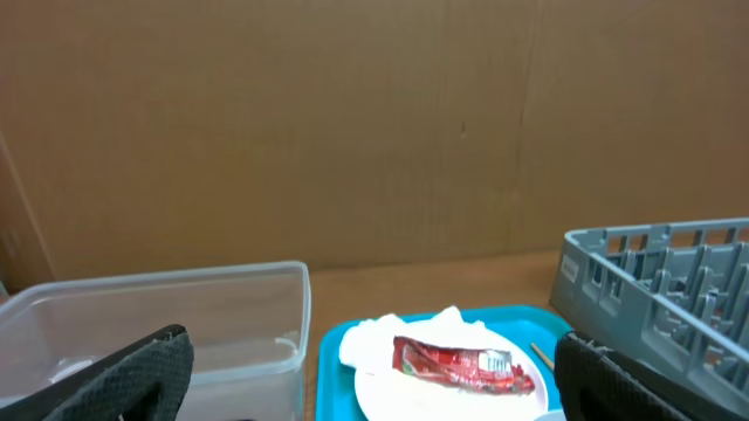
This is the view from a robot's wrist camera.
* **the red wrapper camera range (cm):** 37
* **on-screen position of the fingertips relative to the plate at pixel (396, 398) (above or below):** above
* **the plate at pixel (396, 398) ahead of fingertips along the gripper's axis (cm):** 18
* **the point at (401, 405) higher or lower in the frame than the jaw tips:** lower
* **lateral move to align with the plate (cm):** right 2
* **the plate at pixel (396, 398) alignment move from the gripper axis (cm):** right 2, down 26
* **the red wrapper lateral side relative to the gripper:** right
